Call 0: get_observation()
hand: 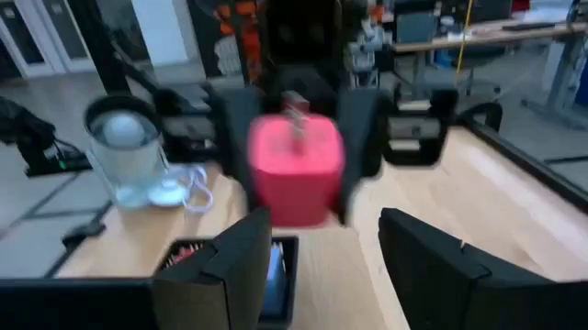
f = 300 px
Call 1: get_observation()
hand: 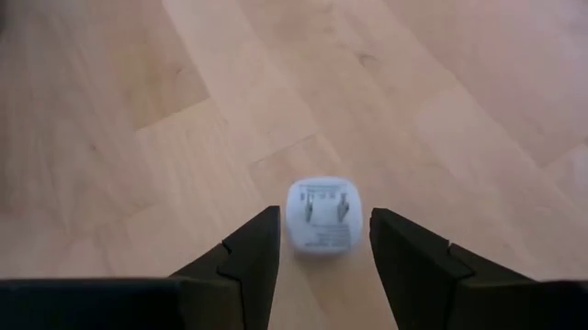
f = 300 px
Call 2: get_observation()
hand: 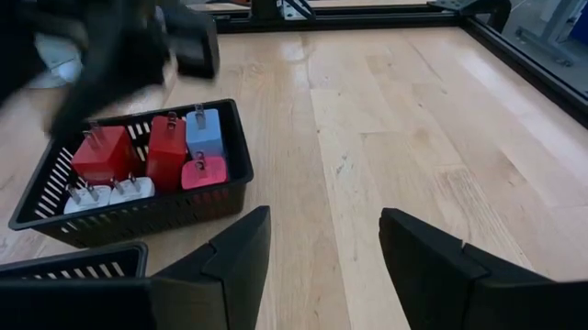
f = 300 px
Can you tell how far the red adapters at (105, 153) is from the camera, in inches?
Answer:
8.8
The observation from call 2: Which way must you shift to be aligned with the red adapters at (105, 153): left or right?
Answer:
left
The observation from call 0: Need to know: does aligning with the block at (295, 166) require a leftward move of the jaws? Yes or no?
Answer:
yes
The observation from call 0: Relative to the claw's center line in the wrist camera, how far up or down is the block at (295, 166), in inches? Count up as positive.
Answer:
0.7
